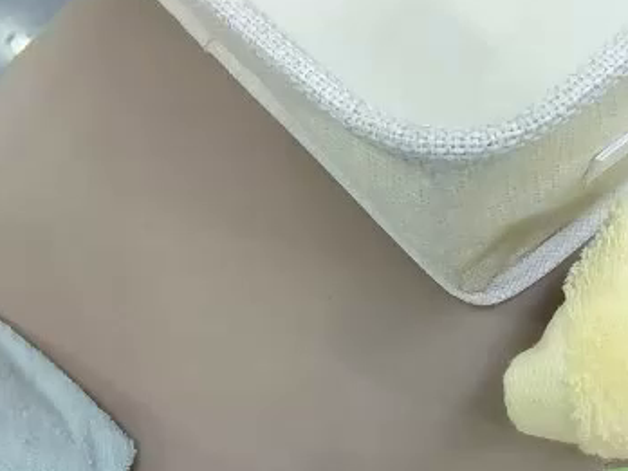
pixel (47, 212) compared to pixel (500, 412), nearer:
pixel (500, 412)
pixel (296, 444) camera depth:
0.246 m
pixel (414, 156) compared to pixel (51, 461), nearer:
pixel (414, 156)
